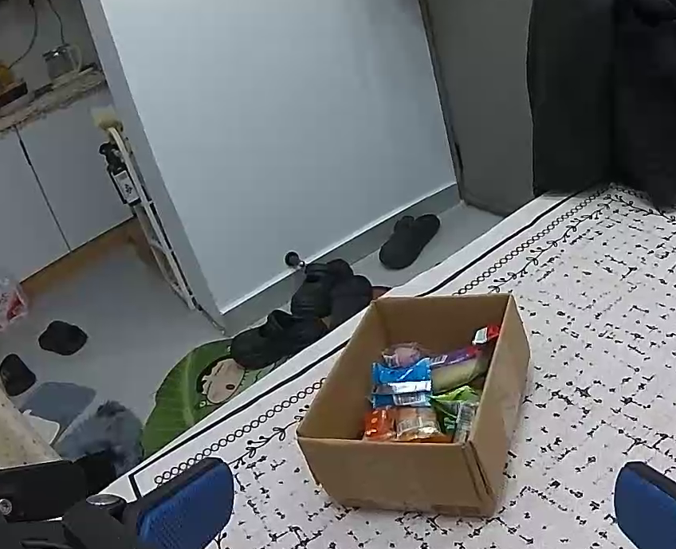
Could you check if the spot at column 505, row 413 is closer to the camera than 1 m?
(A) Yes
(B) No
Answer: A
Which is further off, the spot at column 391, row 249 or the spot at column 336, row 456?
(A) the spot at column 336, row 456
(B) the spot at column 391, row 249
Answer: B
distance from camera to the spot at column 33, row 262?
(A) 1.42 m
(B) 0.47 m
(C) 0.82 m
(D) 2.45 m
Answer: D
